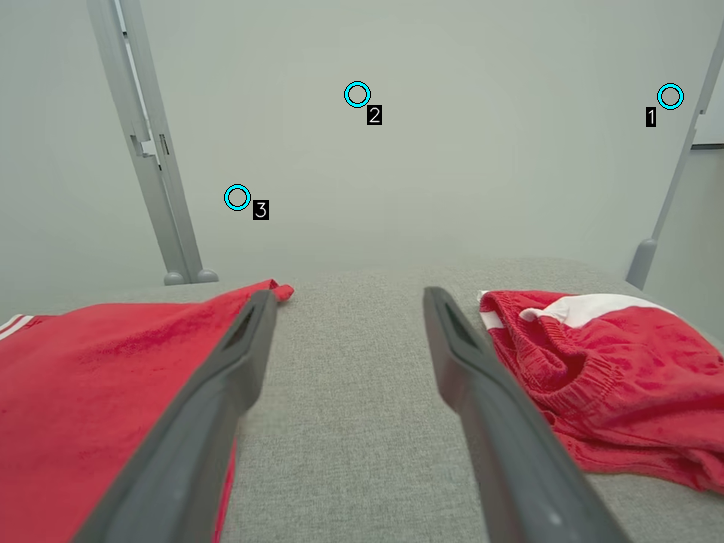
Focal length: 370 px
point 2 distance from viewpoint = 24 in
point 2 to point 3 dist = 11 in
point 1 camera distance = 27 in
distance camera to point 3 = 26 in
